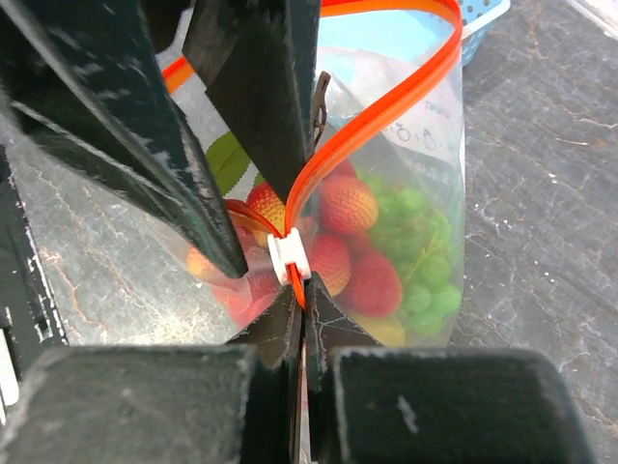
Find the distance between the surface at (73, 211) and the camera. Approximately 15.2 in.
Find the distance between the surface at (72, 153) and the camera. Approximately 4.4 in.
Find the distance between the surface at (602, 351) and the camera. Approximately 12.7 in.
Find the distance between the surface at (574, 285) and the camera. Approximately 13.6 in.
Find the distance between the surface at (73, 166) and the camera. Approximately 4.5 in.
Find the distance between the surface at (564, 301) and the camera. Approximately 13.4 in.
